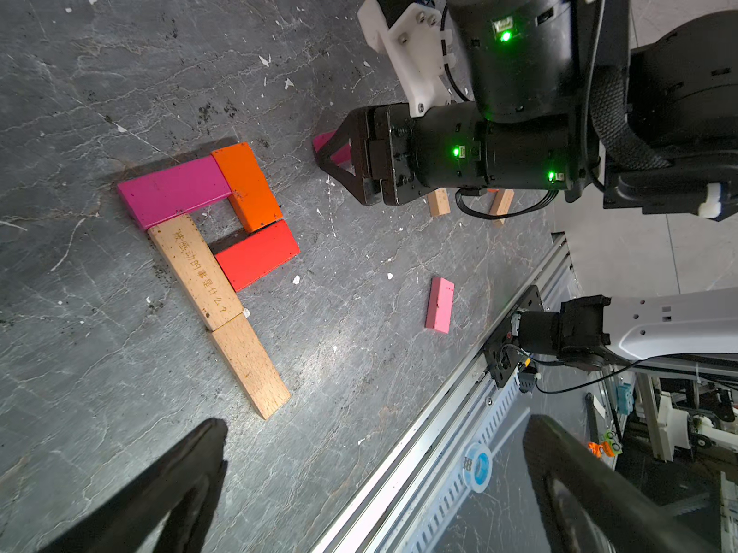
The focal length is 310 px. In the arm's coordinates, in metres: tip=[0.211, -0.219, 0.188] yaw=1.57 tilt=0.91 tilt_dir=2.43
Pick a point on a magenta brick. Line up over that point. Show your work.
Magenta brick: at (174, 190)
Where the gripper would land: (223, 372)
Gap right in the picture ~ -0.044 m
Gap up in the picture ~ 0.115 m
Picture right, in the arm's axes = (cos(yaw), sin(yaw)) = (cos(1.57), sin(1.57)) = (0.001, 1.000)
Picture up, in the arm's axes = (-sin(yaw), cos(yaw)) = (-1.000, 0.001)
Move = gap right * picture right + gap up * picture up = -0.044 * (0.001, 1.000) + 0.115 * (-1.000, 0.001) = (-0.115, -0.044) m
Target = tip + move = (0.211, -0.219) + (-0.115, -0.044) = (0.096, -0.263) m
Distance to move = sqrt((-0.115)**2 + (-0.044)**2) = 0.123 m
Lined up already (within 0.02 m)? 0.123 >= 0.02, so no
